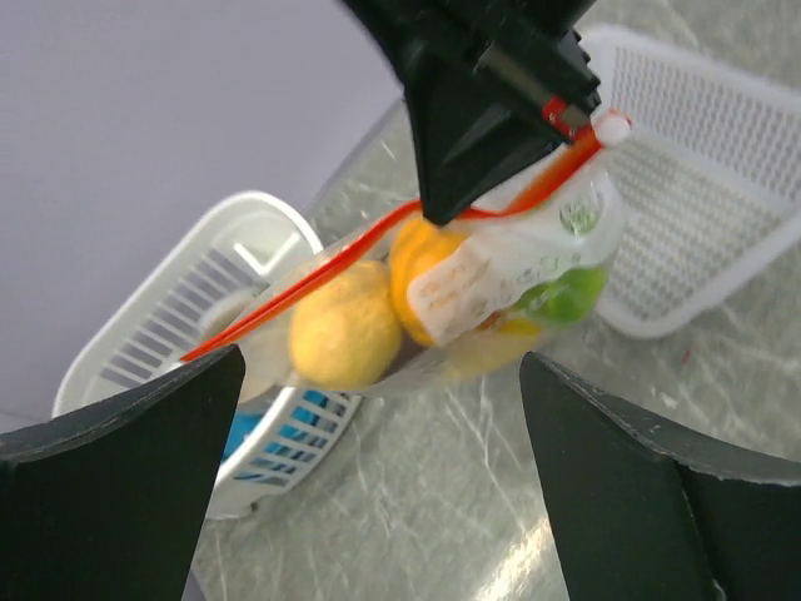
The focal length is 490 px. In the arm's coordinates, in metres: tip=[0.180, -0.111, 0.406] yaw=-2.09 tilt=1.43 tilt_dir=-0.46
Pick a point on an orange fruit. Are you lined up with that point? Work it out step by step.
Orange fruit: pixel (421, 244)
Spot straight below the gripper: (574, 521)
Gap right in the image ≈ -0.018 m
Gap up in the image ≈ 0.104 m
Image right, in the arm's axes = (cos(yaw), sin(yaw)) = (cos(-2.09), sin(-2.09)) = (-0.496, -0.868)
Image up, in the arm's axes = (-sin(yaw), cos(yaw)) = (0.868, -0.496)
Move = gap right × image right + gap up × image up = -0.018 × (-0.496, -0.868) + 0.104 × (0.868, -0.496) = (0.099, -0.036) m
Goal = tip + move = (0.180, -0.111) + (0.099, -0.036) = (0.279, -0.147) m
Distance to move = √(0.099² + (-0.036)²) = 0.105 m
Lined up (within 0.02 m)? 0.105 ≥ 0.02, so no
